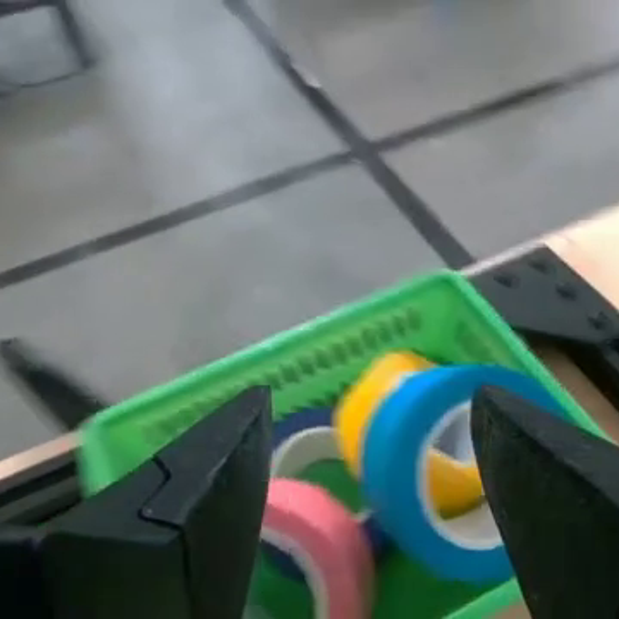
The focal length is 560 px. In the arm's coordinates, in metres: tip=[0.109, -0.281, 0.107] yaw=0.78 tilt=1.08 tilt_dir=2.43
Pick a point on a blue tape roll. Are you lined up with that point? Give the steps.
Blue tape roll: pixel (466, 559)
Where the gripper would land if lowered vertically: (399, 531)
Offset right in the picture: about 0.018 m
Offset up in the picture: about -0.006 m
Picture right, in the arm's axes = (cos(yaw), sin(yaw)) = (cos(0.78), sin(0.78)) = (0.711, 0.703)
Picture up, in the arm's axes = (-sin(yaw), cos(yaw)) = (-0.703, 0.711)
Move = offset right * picture right + offset up * picture up = 0.018 * (0.711, 0.703) + (-0.006) * (-0.703, 0.711) = (0.017, 0.008) m
Target = tip + move = (0.109, -0.281) + (0.017, 0.008) = (0.126, -0.273) m
Distance to move = sqrt(0.017^2 + 0.008^2) = 0.019 m
Lined up (within 0.02 m)? 0.019 < 0.02, so yes
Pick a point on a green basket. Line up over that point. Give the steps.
Green basket: pixel (429, 317)
Where the gripper would land if lowered vertically: (399, 531)
Offset right in the picture: about 0.019 m
Offset up in the picture: about 0.096 m
Picture right, in the arm's axes = (cos(yaw), sin(yaw)) = (cos(0.78), sin(0.78)) = (0.711, 0.703)
Picture up, in the arm's axes = (-sin(yaw), cos(yaw)) = (-0.703, 0.711)
Move = offset right * picture right + offset up * picture up = 0.019 * (0.711, 0.703) + 0.096 * (-0.703, 0.711) = (-0.054, 0.082) m
Target = tip + move = (0.109, -0.281) + (-0.054, 0.082) = (0.055, -0.199) m
Distance to move = sqrt((-0.054)^2 + 0.082^2) = 0.098 m
Already lined up (within 0.02 m)? 0.098 >= 0.02, so no
